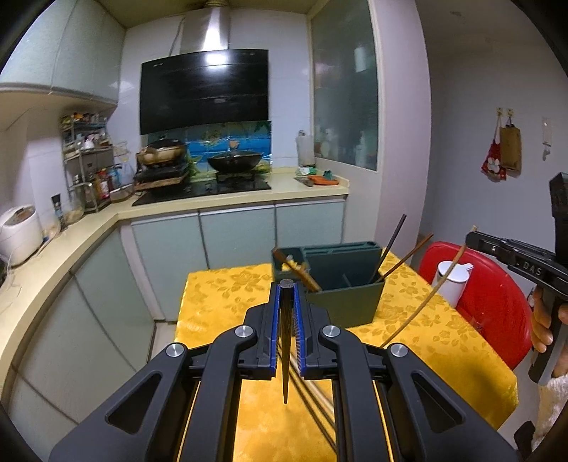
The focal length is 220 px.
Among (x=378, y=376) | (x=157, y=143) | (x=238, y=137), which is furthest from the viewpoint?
(x=238, y=137)

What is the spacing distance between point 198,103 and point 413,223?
140.2cm

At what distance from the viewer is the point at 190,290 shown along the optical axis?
0.531 meters

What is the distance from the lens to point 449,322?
1.241 feet

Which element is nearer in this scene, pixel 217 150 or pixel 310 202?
pixel 310 202

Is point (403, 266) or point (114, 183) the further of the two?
point (114, 183)

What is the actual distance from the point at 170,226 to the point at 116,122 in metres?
0.989

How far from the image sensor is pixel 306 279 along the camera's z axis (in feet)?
1.084

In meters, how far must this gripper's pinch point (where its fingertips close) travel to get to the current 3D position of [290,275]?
0.205

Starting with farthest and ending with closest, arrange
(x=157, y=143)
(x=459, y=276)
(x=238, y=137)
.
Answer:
(x=238, y=137)
(x=157, y=143)
(x=459, y=276)

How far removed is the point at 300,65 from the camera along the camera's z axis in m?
1.234

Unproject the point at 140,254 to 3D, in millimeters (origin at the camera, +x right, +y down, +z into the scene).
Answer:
(-743, 99, 958)

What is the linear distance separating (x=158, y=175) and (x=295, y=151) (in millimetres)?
962

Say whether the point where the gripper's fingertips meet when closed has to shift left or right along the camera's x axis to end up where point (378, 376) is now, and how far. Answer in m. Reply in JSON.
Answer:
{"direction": "right", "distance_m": 0.035}

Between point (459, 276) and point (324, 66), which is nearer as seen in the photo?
point (459, 276)

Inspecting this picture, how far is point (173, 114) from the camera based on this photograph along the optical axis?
1070mm

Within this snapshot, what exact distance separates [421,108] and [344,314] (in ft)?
3.132

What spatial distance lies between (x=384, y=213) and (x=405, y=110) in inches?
18.70

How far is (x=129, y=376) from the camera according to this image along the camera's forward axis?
0.645 metres

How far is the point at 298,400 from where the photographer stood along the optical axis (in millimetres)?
275

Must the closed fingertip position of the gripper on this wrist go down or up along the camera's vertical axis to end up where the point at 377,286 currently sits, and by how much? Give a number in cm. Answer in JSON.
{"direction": "down", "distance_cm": 6.0}

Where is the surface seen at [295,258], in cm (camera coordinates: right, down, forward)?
(2.2, 4.2, 40.6)

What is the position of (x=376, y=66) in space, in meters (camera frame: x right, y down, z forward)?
(0.393, -0.716, 0.655)

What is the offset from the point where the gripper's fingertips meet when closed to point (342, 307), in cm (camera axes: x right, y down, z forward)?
(10.9, 9.7, 25.1)

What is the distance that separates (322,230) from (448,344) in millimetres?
898

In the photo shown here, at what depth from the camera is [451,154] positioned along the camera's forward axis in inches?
60.57

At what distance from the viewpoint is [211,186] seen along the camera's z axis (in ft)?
3.744
